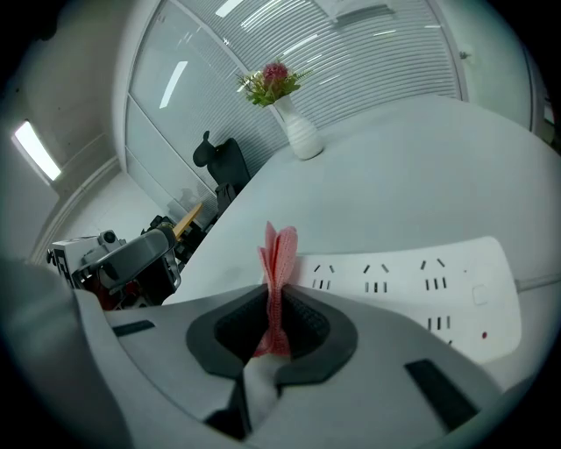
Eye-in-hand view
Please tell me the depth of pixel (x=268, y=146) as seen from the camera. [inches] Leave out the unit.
35.0
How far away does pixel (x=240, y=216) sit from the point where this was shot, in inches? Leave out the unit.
15.6
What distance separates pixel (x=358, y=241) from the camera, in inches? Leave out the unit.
5.4
